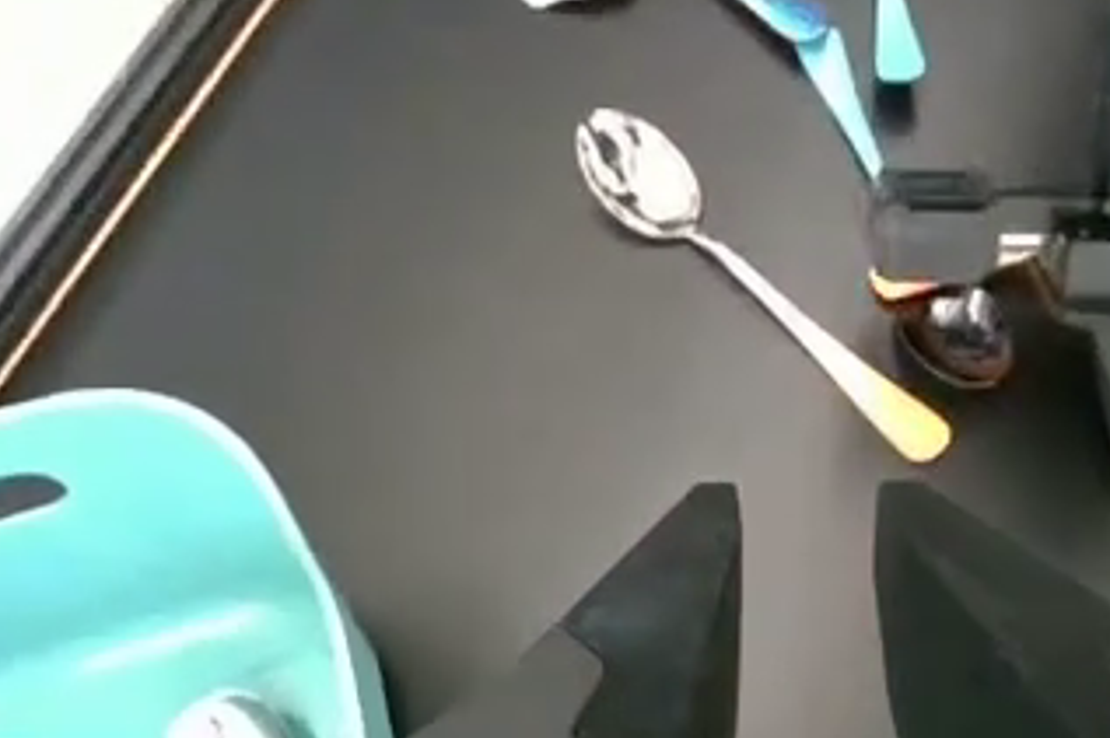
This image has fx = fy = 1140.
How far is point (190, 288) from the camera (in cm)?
41.5
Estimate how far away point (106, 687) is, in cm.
34.3
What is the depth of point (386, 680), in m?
0.346
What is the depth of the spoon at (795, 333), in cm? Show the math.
Real size ≈ 17.0 cm
Edges: (584, 122), (923, 461)
Size in the image = √((923 - 584)² + (461 - 122)²) = 479 px
Depth = focal length · real size / size in the image = 1140 · 17.0 / 479 = 40.5 cm
